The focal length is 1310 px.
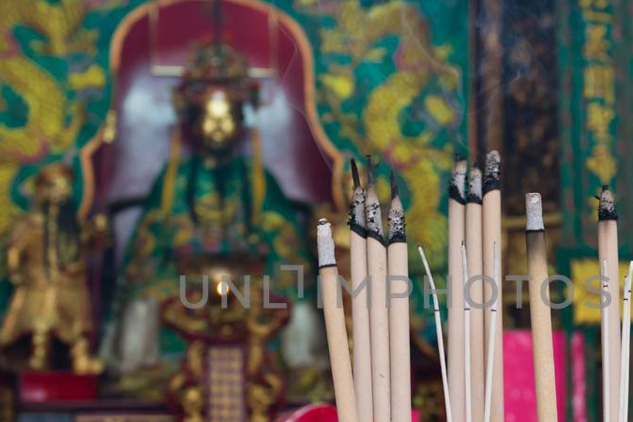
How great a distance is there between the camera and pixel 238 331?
4866mm

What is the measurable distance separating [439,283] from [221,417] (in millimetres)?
926

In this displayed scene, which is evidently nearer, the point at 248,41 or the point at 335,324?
the point at 335,324

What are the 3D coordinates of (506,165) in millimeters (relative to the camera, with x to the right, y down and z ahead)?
(769, -183, 5265)

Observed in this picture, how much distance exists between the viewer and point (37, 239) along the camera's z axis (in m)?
5.09

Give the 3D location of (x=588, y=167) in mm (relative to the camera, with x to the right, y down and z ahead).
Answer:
(1037, -167, 4955)

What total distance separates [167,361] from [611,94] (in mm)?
2064

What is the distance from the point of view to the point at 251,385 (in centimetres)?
483

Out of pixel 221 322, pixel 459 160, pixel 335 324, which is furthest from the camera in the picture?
pixel 221 322

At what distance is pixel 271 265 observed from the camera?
5.41 metres

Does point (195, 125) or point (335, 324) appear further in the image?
point (195, 125)

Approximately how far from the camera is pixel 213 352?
4.74 meters

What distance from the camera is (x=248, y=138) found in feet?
18.2

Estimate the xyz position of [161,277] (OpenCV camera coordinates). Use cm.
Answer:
(-64, 28, 545)

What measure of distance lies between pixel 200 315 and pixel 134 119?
3.43 ft

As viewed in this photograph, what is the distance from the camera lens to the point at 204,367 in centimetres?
474

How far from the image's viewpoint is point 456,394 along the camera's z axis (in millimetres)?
862

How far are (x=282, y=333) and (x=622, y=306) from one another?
4685 millimetres

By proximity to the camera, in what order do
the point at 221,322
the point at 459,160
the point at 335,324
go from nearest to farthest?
the point at 335,324, the point at 459,160, the point at 221,322

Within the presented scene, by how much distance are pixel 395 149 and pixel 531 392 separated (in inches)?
89.0

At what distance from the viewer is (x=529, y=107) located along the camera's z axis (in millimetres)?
5211

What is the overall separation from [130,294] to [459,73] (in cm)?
167

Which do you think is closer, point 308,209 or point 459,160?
point 459,160
